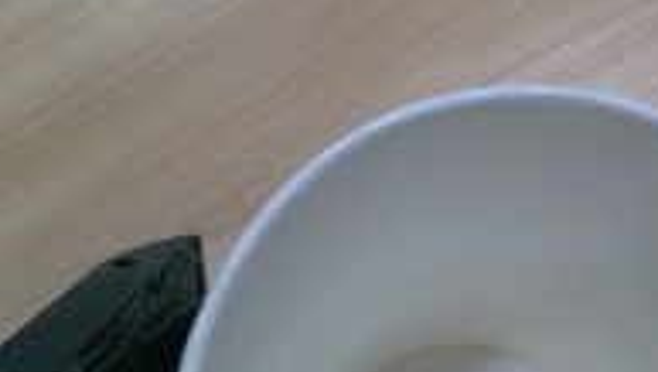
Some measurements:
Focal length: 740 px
Query: Let me know the depth of the point at (386, 107). Roughly is fine. Reply in plain English.
Result: I'd say 18 cm.
Query: Is the point at (366, 42) more distant from the camera than 30 cm?
Result: No.
Query: How far is the point at (622, 179) from the point at (260, 319)? Roughly is fine. Reply in plain English.
Result: Roughly 5 cm in a straight line.
Query: How far are the point at (386, 107) and the point at (588, 148) from each other? Roughly is fine. Reply in plain English.
Result: 9 cm
Query: Distance of the point at (588, 148) from camera < 4 cm?
Result: No.
Query: Tell me: the point at (598, 8) or the point at (622, 179), which is nearer the camera? Reply in plain English.
Result: The point at (622, 179), by the look of it.
